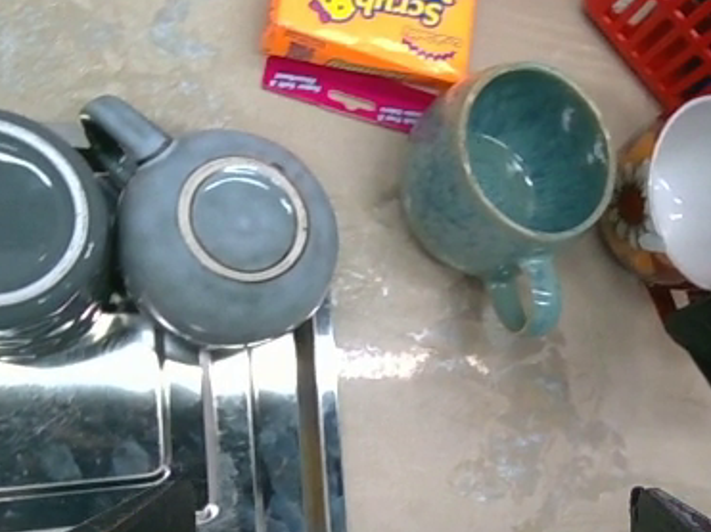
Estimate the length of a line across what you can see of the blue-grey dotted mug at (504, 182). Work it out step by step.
Physical span ≈ 11.4 cm
Opposite edges: (465, 273), (553, 69)
Apparent span = √((553 − 465)² + (273 − 69)²) = 222 px
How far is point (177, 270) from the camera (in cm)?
29.9
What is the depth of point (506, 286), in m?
0.401
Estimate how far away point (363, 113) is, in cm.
42.4
